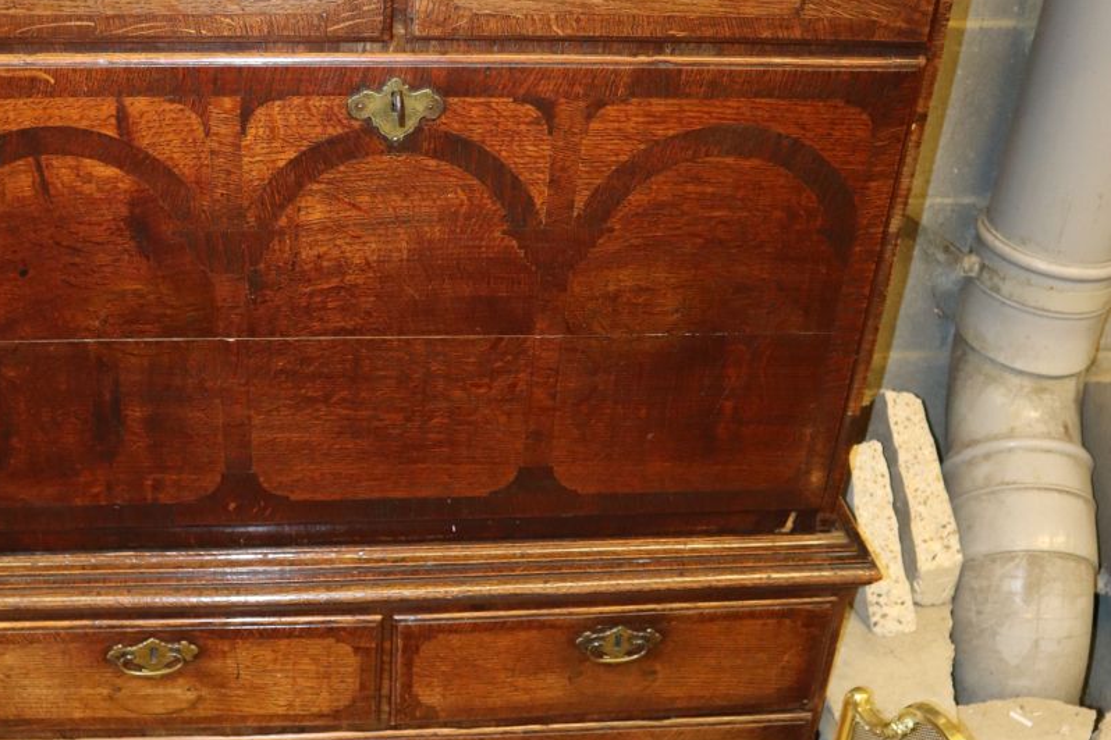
the white stone block seen at x=918, y=495 measured length (m): 0.27
the arched panelled front seen at x=380, y=284 compared to the white stone block seen at x=918, y=495, nearer: arched panelled front
